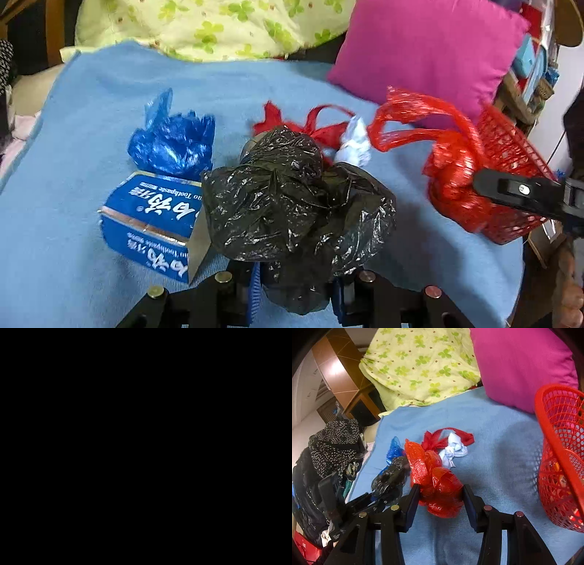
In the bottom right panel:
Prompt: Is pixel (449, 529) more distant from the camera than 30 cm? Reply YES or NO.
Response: NO

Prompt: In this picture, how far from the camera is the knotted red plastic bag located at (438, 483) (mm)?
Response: 114 mm or so.

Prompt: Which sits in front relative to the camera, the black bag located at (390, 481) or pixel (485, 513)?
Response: Should be pixel (485, 513).

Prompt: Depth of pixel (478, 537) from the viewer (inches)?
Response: It's roughly 5.4 in from the lens.

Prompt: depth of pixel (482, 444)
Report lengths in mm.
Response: Depth: 254 mm.

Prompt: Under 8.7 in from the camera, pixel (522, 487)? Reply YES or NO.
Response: YES

